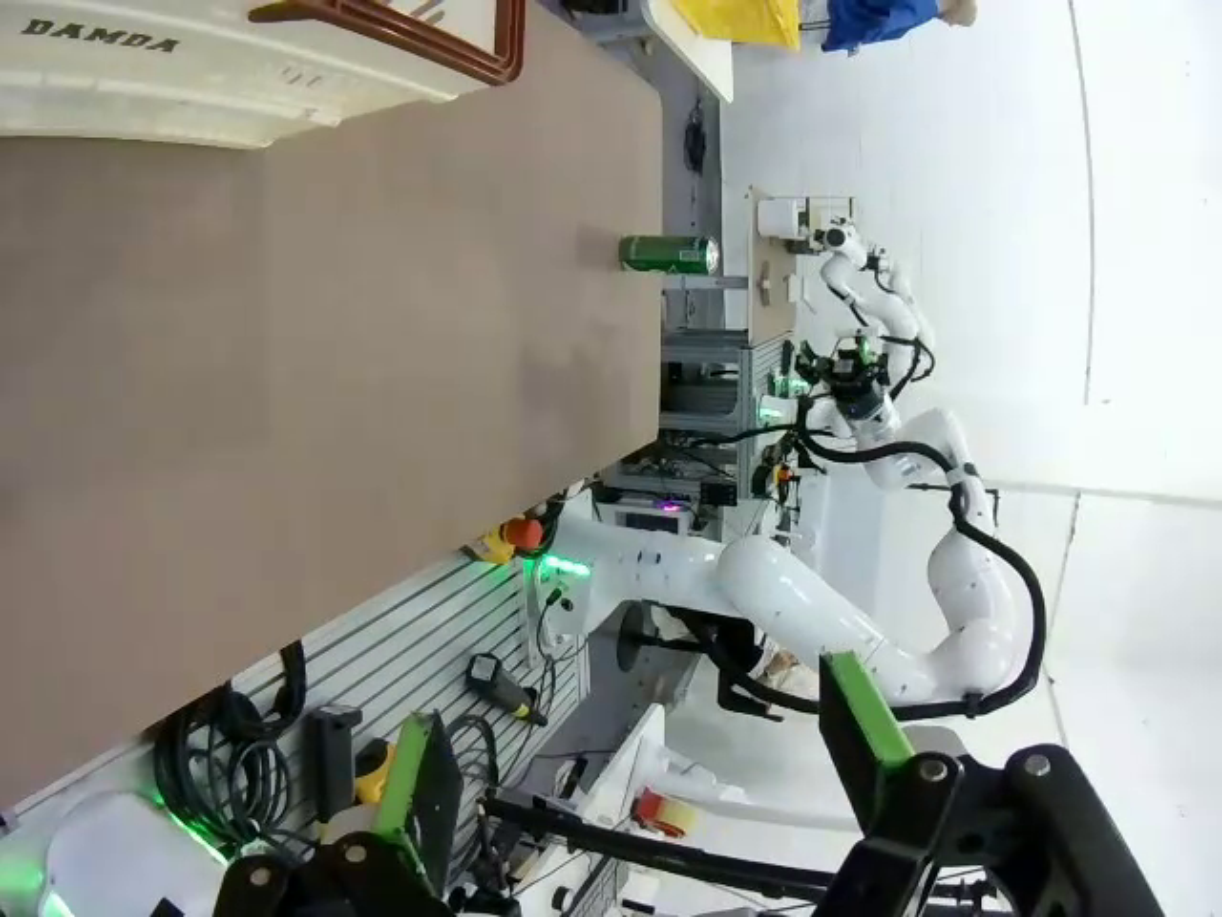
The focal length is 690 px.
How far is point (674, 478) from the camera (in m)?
3.112
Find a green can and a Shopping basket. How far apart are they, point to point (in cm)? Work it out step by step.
Green can: at (669, 255), depth ≈ 92.5 cm
Shopping basket: at (231, 65), depth ≈ 22.6 cm
Gap across the image ≈ 27.6 cm
Depth gap = 92.5 − 22.6 = 69.9 cm
Straight-line distance = √(gap across the image² + depth gap²) = √(27.6² + 69.9²) = 75.2 cm
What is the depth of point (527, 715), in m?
1.126
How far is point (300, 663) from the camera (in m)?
0.637
